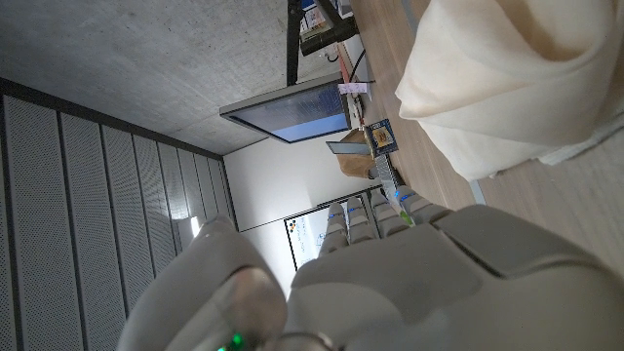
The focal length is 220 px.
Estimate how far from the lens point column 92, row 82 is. 46.3 inches
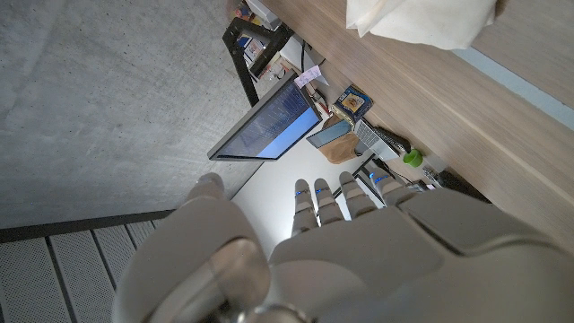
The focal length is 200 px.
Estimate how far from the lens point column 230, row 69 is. 49.4 inches
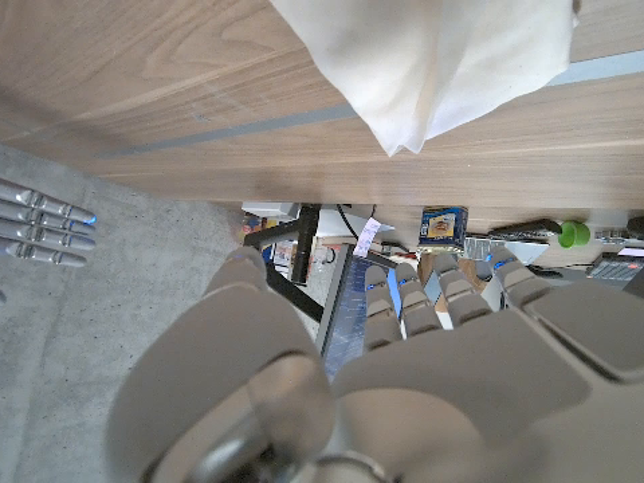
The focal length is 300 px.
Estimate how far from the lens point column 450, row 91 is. 7.1 inches
